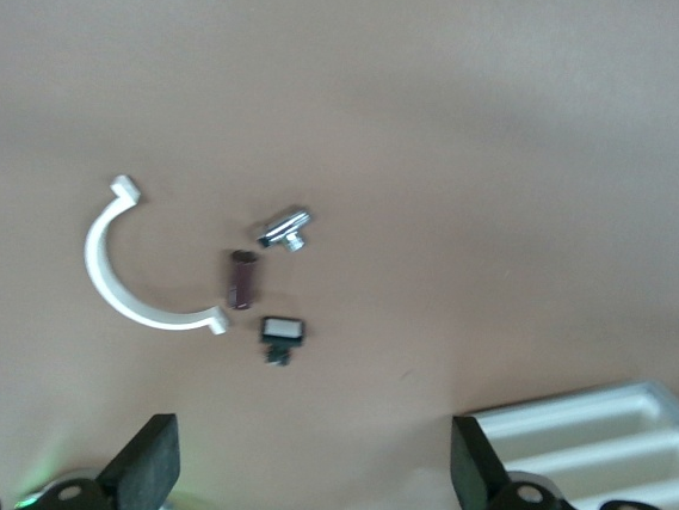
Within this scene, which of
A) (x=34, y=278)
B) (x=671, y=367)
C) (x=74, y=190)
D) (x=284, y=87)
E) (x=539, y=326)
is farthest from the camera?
(x=671, y=367)

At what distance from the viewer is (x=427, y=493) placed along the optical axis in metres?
0.71

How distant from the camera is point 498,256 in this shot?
53.6cm

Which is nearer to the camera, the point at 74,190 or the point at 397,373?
the point at 74,190

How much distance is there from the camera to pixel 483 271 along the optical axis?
1.785 ft

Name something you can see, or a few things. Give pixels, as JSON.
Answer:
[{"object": "cabinet", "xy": [613, 436]}]

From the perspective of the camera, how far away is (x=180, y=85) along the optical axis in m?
0.43

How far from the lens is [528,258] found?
541mm

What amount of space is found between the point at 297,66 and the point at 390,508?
0.66 m

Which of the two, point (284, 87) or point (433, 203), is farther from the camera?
point (433, 203)

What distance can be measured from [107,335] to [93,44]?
317 mm

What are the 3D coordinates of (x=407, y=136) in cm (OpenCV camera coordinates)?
(6.8, -11.9, 46.7)

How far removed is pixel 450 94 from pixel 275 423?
1.538 ft

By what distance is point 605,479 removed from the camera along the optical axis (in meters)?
0.55

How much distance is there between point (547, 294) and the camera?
0.57m

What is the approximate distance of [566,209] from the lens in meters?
0.52

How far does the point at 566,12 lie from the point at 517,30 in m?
0.05

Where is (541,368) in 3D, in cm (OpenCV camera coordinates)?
(27.4, 15.4, 62.0)
